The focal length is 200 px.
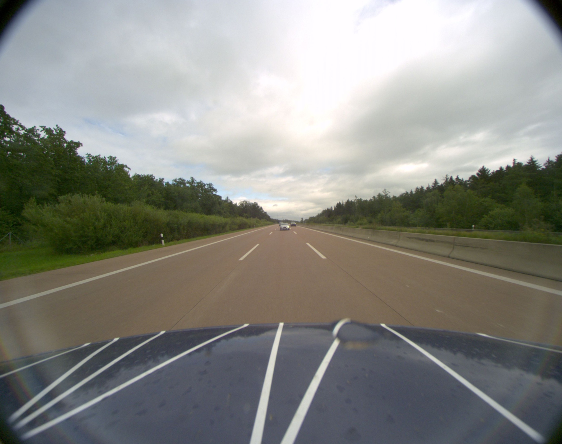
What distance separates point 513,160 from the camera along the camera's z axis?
227 ft

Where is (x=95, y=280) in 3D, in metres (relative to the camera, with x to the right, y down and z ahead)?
(-5.94, 1.78, 6.29)

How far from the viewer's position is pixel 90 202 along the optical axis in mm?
14916

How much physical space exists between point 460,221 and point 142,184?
78583 mm

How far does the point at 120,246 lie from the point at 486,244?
2190cm

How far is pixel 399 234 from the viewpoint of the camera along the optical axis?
36.2 ft

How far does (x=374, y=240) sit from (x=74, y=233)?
20540mm

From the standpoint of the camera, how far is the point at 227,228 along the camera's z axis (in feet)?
137

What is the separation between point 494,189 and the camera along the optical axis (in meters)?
77.2

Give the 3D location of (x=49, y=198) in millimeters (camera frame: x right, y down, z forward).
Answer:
(-35798, -4005, 30347)

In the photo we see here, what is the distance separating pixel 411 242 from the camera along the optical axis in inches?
393

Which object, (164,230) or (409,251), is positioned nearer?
(409,251)

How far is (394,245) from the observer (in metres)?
11.2

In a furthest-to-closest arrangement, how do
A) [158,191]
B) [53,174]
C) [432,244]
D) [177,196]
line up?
[177,196] → [158,191] → [53,174] → [432,244]

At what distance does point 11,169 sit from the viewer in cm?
2116

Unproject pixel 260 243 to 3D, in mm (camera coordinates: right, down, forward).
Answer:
(-1707, 1536, 15433)

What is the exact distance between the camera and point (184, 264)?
8300mm

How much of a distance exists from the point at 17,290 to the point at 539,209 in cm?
5652

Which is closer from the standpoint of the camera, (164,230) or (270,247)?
(270,247)

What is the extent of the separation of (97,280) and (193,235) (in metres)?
22.1

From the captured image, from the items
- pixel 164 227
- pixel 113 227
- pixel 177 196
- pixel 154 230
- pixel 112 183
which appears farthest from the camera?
pixel 177 196

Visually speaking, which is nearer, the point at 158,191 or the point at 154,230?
the point at 154,230

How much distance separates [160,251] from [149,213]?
7.57 meters
